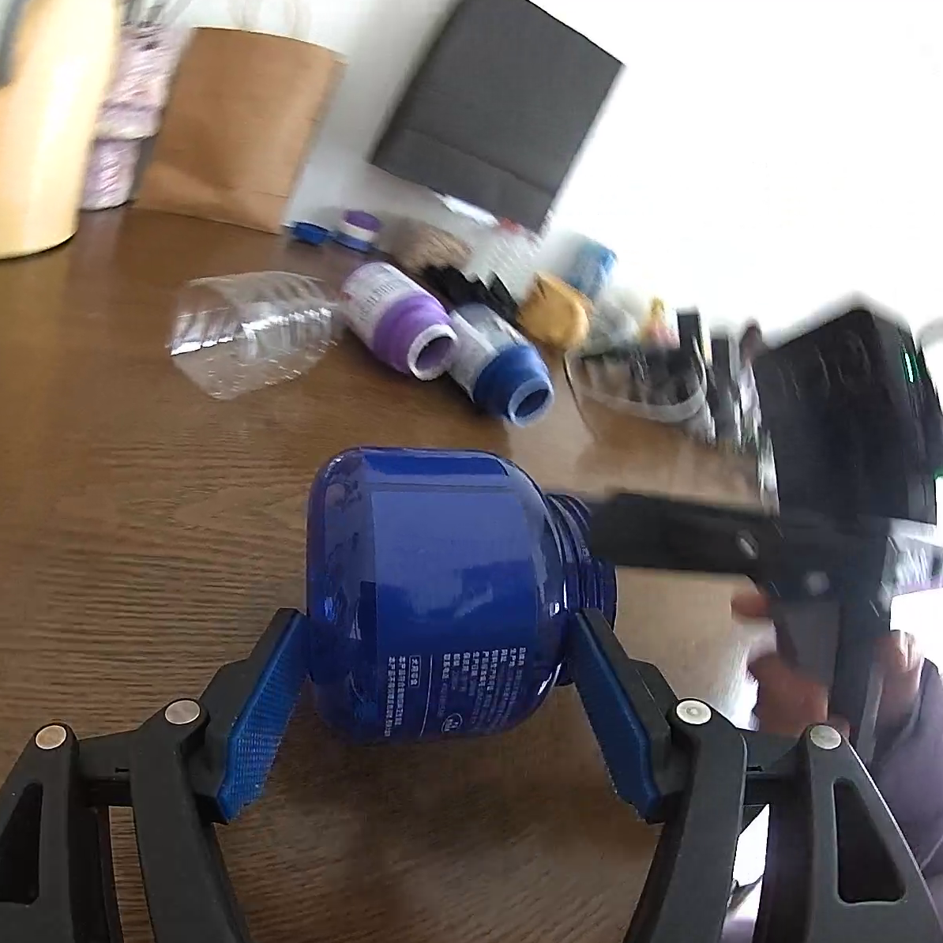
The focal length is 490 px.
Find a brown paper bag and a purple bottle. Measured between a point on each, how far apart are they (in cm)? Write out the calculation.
Brown paper bag: pixel (239, 122), depth ≈ 42.7 cm
Purple bottle: pixel (397, 320), depth ≈ 32.3 cm
Difference in the image plane ≈ 38.6 cm
Depth difference = 42.7 - 32.3 = 10.4 cm
Distance = √(difference in the image plane² + depth difference²) = √(38.6² + 10.4²) = 40.0 cm
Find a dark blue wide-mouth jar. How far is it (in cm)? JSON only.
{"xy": [441, 596], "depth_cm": 10.7}
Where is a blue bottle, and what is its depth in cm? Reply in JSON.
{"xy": [504, 363], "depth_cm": 33.3}
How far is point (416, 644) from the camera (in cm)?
10.4
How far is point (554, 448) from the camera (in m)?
0.381
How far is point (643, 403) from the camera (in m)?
0.624
